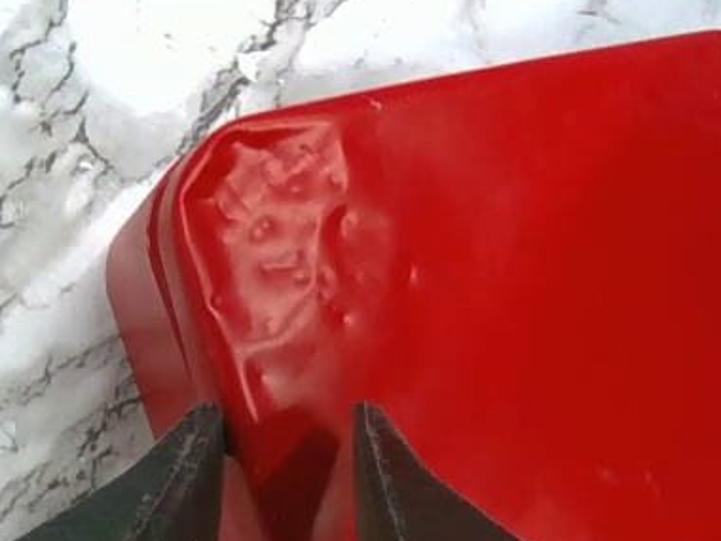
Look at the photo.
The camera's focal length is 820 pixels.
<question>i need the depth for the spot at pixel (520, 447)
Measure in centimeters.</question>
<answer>17.2</answer>
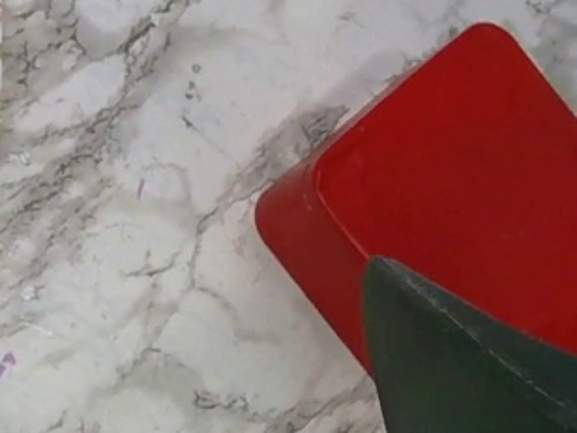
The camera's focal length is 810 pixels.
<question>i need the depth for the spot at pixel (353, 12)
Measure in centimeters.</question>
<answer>53.8</answer>
